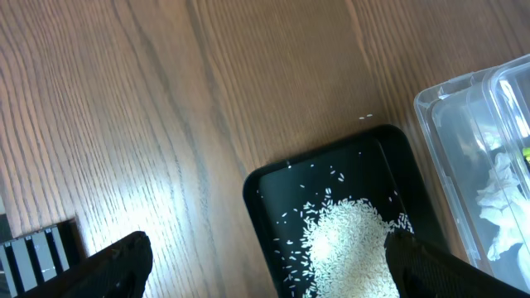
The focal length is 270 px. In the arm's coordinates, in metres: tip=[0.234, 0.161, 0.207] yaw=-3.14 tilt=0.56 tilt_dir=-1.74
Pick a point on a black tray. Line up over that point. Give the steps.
Black tray: at (373, 157)
Where the gripper would land: (245, 196)
Error right in the image ~ 0.151 m
Error up in the image ~ 0.047 m
Image right, in the arm's axes = (cos(yaw), sin(yaw)) = (cos(-3.14), sin(-3.14)) = (-1.000, -0.002)
Image up, in the arm's axes = (-sin(yaw), cos(yaw)) = (0.002, -1.000)
Move = error right * image right + error up * image up = 0.151 * (-1.000, -0.002) + 0.047 * (0.002, -1.000) = (-0.151, -0.047) m
Target = tip + move = (0.234, 0.161) + (-0.151, -0.047) = (0.083, 0.114) m
Distance to move = sqrt((-0.151)**2 + (-0.047)**2) = 0.158 m
Lined up already (within 0.02 m)? 0.158 >= 0.02, so no
